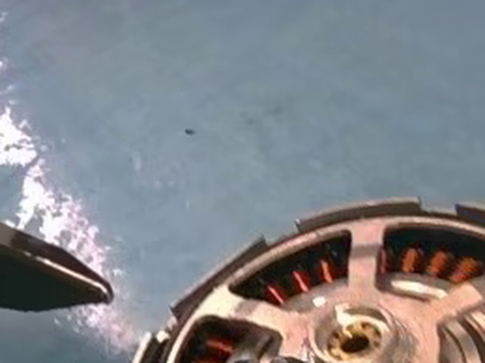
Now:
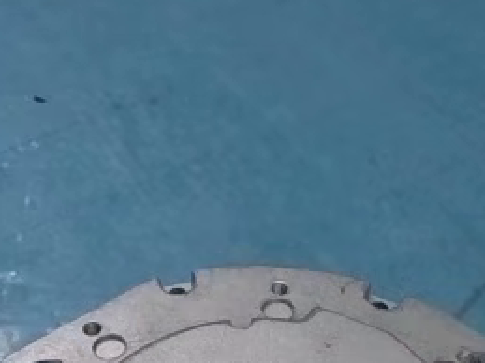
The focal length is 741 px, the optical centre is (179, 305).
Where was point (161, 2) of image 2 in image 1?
[278, 37]
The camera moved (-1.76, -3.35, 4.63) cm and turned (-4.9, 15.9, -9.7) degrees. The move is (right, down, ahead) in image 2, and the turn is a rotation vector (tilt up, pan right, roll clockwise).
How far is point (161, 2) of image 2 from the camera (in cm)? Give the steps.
Match in image 1: (278, 37)
Lens distortion: small
With the camera's turn undone = (278, 37) rotated by (4.9, -15.9, 9.7) degrees = (123, -31)
Parallax in x = 123 − 161 = -38 px
Pixels from centre = 123 − 179 = -56 px
Depth = (focal length × move right − pixels from centre × move ahead) ÷ parallax = (741 × (-1.76) − (-56) × 4.63) ÷ (-38) = (-1304.16 − (-259.28)) ÷ (-38) = -1044.88 ÷ (-38) = 27.5 cm
